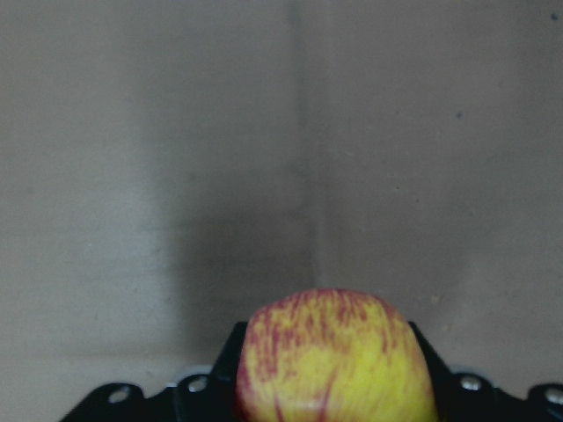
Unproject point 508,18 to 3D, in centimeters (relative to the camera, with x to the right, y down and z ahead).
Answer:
(7.5, -6.5, 13.5)

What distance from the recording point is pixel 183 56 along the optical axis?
0.496 ft

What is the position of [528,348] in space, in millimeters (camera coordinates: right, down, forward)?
(92, 52, 154)

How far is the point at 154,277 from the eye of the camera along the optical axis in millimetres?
168

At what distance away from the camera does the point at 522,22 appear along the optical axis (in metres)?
0.135

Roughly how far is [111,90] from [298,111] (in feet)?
0.239

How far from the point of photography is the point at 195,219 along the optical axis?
162 mm

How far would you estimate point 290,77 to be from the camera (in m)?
0.148

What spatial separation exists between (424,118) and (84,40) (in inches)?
5.11

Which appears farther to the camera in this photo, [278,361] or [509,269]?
[509,269]

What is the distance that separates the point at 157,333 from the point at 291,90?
114 millimetres

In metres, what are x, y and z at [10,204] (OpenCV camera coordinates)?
(-0.115, -0.003, 0.171)

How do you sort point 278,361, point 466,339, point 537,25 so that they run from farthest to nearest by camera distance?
point 466,339 → point 537,25 → point 278,361

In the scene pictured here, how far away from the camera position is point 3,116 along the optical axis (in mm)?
164

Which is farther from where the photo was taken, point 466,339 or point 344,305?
point 466,339

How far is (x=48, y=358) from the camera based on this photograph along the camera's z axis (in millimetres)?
182

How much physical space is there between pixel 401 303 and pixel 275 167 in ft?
0.233

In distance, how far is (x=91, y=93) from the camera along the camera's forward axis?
15.8 centimetres

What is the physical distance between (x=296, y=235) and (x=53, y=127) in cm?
10.6

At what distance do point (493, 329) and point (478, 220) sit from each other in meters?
0.043

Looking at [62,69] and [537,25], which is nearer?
[537,25]

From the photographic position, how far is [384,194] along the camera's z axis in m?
0.151

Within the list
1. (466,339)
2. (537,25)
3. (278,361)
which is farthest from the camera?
(466,339)
